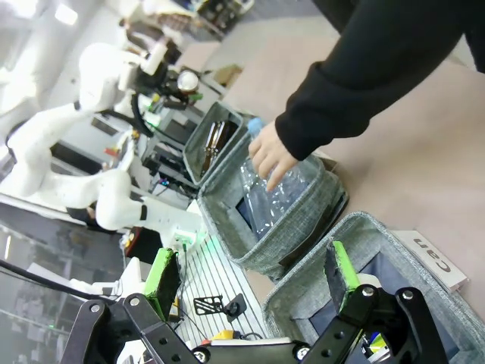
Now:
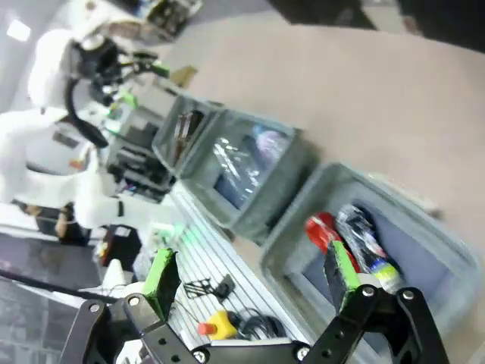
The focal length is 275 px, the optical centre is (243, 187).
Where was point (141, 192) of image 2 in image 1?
[174, 188]
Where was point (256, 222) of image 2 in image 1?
[269, 260]
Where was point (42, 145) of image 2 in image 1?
[80, 130]
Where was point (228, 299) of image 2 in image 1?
[237, 319]
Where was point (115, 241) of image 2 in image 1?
[142, 233]
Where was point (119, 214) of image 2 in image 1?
[141, 218]
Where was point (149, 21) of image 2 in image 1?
[200, 15]
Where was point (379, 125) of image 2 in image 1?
[418, 170]
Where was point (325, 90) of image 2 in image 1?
hidden
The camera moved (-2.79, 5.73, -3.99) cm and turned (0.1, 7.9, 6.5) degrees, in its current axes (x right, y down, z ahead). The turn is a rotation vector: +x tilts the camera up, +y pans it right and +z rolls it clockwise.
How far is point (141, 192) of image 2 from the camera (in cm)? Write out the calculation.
Same point in image 1: (174, 188)
Lens distortion: small
Without the rotation = (174, 188) rotated by (-0.1, -7.9, -6.5) degrees = (133, 199)
Parallax in x = 133 - 141 = -8 px, too small to triangulate
Depth ≈ 254.1 cm
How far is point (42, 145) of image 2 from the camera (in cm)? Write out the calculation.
Same point in image 1: (80, 130)
Lens distortion: too large to triangulate
Depth ≈ 460.2 cm
